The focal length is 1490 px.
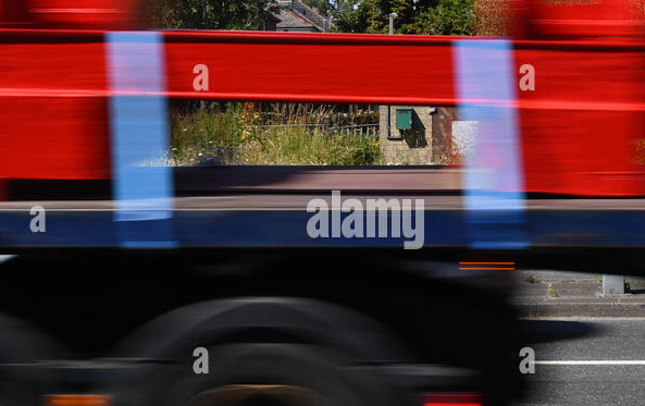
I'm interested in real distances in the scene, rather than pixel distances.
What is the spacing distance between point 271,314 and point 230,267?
0.23 m

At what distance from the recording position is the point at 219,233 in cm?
488

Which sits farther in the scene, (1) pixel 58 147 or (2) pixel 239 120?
(2) pixel 239 120

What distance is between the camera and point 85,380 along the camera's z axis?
495 centimetres

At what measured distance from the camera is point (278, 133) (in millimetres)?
12870

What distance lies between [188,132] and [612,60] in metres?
1.79

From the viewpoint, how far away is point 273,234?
16.0 ft

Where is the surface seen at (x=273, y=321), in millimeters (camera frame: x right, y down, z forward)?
(-161, 391, 4896)

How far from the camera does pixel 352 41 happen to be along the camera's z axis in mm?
5155

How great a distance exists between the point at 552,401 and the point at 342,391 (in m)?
3.63

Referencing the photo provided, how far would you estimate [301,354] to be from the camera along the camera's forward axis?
490 centimetres

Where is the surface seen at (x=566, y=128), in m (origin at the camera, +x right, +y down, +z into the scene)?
(0.82, -0.25, 4.99)

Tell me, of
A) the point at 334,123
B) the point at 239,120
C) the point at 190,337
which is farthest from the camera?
the point at 334,123

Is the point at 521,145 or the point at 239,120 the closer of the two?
the point at 521,145

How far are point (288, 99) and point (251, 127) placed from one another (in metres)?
4.21

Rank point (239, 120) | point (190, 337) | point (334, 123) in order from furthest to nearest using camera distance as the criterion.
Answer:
point (334, 123) → point (239, 120) → point (190, 337)

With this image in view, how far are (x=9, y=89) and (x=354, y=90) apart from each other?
117 cm

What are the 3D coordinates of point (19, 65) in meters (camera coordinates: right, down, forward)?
(-1.02, -0.46, 5.04)

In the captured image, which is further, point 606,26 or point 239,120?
point 239,120

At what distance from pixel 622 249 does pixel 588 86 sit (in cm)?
56

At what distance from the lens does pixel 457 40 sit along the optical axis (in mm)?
5094

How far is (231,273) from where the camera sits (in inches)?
197

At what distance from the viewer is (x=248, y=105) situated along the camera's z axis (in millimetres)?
5474
